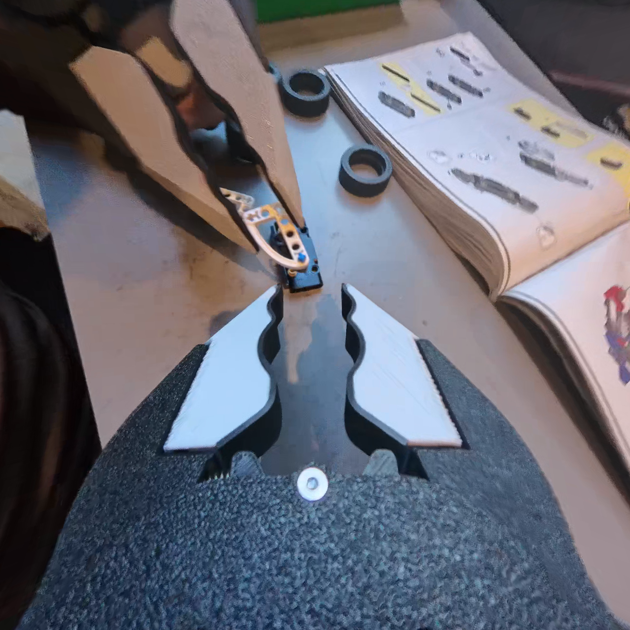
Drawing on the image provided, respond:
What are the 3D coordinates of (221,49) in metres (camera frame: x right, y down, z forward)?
(-0.038, -0.110, 0.109)

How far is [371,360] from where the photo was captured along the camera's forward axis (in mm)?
87

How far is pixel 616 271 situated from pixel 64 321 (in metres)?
0.471

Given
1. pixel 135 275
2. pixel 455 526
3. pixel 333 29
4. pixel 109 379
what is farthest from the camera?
pixel 333 29

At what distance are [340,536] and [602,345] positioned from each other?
0.724 feet

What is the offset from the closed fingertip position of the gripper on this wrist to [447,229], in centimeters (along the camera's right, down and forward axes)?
(10.4, -5.2, 5.3)

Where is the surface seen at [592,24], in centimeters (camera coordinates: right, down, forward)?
(26.3, -27.6, 25.1)

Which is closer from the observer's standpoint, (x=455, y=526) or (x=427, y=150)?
(x=455, y=526)

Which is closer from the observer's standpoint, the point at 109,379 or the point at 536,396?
the point at 109,379

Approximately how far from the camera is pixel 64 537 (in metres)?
0.048

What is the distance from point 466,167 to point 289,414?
0.226 m

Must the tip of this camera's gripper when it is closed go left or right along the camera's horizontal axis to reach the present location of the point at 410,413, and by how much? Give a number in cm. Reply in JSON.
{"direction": "right", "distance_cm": 2.6}

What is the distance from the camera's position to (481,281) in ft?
0.670

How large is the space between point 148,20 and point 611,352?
12.22 inches

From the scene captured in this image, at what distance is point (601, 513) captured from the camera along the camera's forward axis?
0.161m

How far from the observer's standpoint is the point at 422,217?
0.715 feet

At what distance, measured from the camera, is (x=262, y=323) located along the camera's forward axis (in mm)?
104

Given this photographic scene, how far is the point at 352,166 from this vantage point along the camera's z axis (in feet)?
0.746

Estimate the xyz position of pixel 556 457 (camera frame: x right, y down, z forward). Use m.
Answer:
(0.154, 0.091, 0.168)

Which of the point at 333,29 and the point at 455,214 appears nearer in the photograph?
the point at 455,214

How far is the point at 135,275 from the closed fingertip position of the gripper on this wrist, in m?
0.124

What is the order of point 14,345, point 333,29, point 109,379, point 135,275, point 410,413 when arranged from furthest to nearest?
point 333,29 > point 14,345 > point 135,275 > point 109,379 > point 410,413

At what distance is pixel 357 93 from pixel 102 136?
21.4cm

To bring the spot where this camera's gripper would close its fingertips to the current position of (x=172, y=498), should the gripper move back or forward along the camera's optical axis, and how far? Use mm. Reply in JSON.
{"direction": "back", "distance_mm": 100}

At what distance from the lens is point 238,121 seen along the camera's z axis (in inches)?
4.77

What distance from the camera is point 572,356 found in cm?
16.1

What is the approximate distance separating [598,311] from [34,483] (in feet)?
1.350
